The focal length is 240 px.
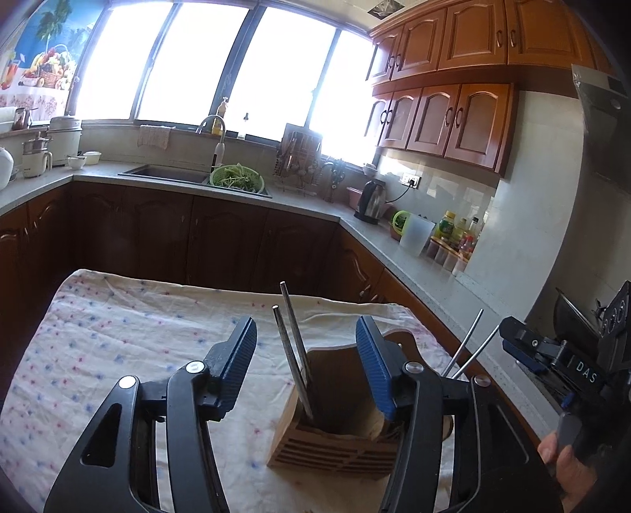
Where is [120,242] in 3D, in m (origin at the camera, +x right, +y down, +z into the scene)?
(-0.920, -0.085, 0.975)

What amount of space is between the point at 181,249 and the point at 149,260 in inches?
7.64

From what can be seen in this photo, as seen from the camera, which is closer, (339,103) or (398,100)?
(398,100)

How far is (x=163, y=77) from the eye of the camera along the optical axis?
3.909ft

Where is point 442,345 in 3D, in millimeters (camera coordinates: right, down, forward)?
(369, 228, 541)

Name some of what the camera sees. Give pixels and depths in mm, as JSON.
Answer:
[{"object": "plastic jug", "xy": [416, 239], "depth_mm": 963}, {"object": "wooden utensil holder", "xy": [335, 446], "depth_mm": 156}, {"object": "cloth-covered table", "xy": [118, 336], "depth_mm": 276}, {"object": "kettle", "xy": [372, 201], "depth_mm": 1280}]

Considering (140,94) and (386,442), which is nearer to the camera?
(386,442)

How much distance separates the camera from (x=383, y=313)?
543 mm

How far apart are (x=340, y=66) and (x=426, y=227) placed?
1510 mm

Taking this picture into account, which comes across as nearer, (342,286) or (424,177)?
(342,286)

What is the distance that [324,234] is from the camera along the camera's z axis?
123.8 cm

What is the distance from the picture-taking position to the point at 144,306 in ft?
1.148

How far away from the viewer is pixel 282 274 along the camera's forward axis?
1.294 meters

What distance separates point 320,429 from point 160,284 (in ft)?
1.220

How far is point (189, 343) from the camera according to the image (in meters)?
0.323

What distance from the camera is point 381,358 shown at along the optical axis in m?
0.084

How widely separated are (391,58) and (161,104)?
1.614 metres

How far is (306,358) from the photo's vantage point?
0.162 meters
